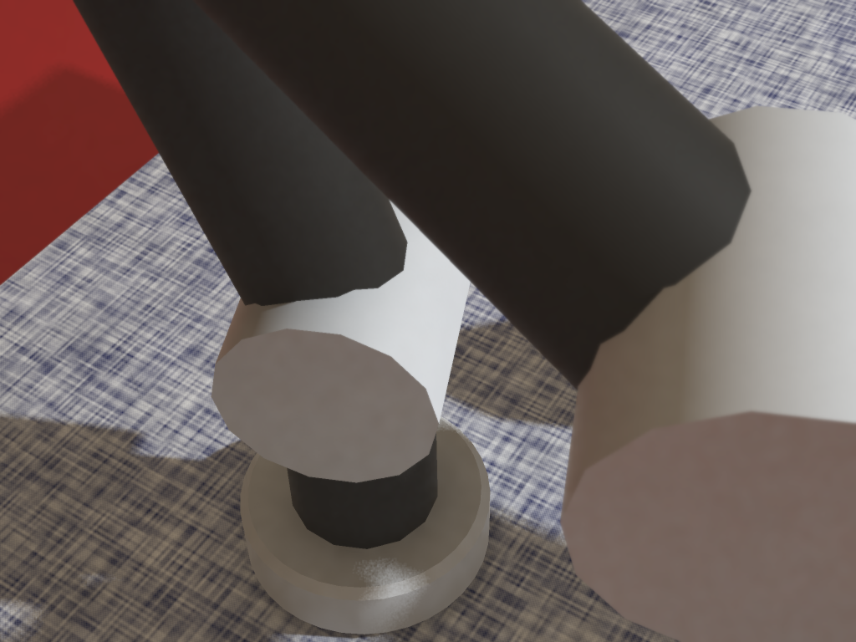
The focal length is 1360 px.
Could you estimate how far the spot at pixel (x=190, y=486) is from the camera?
It's 26.0 inches away.
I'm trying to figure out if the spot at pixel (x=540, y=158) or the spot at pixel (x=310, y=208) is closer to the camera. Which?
The spot at pixel (x=540, y=158) sits closer.
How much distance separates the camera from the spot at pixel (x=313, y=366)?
I'd say 19.2 inches.
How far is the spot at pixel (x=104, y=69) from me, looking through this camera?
Around 75.9 inches.
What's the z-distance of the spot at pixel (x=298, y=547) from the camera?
23.4 inches, roughly.
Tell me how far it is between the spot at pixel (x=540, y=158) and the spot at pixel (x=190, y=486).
About 16.1 inches.
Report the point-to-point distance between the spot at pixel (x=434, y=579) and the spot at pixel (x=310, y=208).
Somewhere around 7.8 inches.
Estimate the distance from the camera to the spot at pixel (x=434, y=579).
I'd say 23.0 inches.
